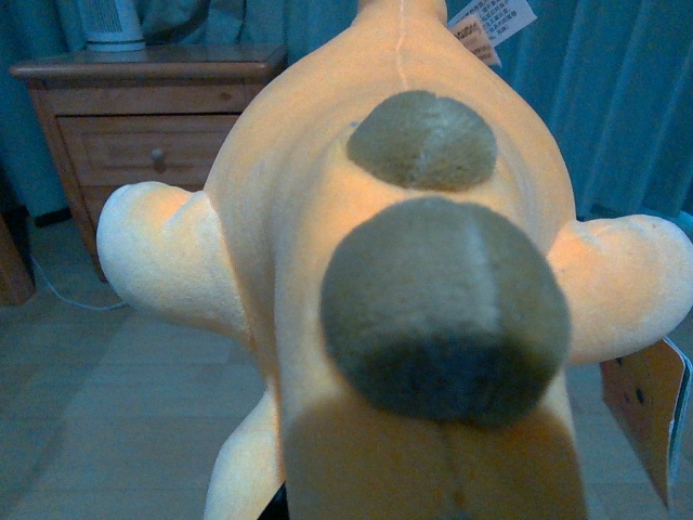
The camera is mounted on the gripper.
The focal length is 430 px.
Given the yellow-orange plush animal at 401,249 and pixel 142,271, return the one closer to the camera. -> the yellow-orange plush animal at 401,249
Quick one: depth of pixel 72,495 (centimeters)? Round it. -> ~63 cm
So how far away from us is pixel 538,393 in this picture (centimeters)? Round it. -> ~5 cm
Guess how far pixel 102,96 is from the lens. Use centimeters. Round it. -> ~83 cm
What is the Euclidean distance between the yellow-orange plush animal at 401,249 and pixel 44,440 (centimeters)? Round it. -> ~88 cm
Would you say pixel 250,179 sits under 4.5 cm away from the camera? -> no
